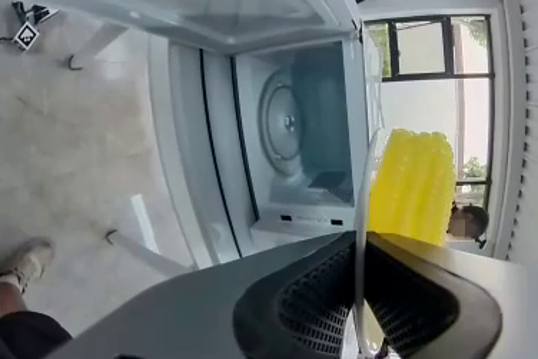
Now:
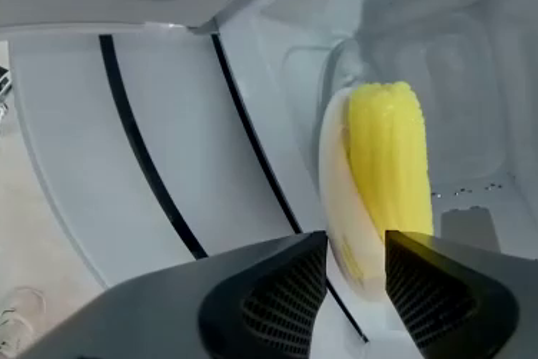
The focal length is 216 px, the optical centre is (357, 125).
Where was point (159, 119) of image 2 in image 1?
[210, 76]
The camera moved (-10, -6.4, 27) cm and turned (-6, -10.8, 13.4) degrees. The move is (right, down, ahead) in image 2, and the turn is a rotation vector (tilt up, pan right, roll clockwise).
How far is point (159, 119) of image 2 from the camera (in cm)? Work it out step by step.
Match in image 1: (210, 76)
Lens distortion: too large to triangulate
Depth ≈ 9.1 cm
